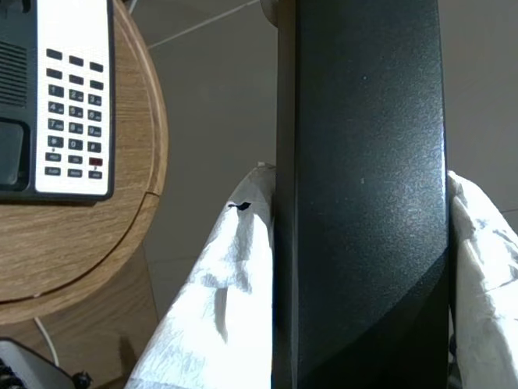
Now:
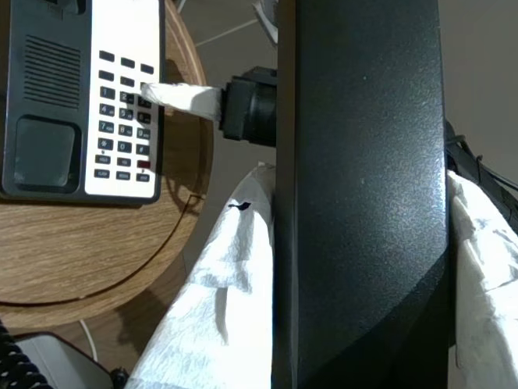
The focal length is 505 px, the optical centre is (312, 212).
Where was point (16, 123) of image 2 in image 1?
out of view
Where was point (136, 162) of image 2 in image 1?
[87, 160]
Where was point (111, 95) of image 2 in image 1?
[59, 93]
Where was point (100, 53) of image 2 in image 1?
[47, 51]
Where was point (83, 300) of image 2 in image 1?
[38, 298]
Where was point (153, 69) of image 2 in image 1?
[102, 67]
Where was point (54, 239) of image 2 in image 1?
[5, 238]
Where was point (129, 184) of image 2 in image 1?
[82, 182]
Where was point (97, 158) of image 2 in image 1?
[47, 155]
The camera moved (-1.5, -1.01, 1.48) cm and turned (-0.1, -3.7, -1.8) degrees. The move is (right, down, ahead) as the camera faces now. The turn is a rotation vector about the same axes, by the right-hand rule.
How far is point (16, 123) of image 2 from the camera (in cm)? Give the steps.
In image 1: out of view, so can't triangulate
Estimated depth ≈ 39.4 cm
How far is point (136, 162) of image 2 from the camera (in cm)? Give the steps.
In image 1: (87, 160)
Lens distortion: small
With the camera's turn undone = (87, 160) rotated by (0.1, 3.7, 1.8) degrees = (127, 154)
Parallax in x = 127 − 136 = -9 px, too small to triangulate
Estimated depth ≈ 47.7 cm
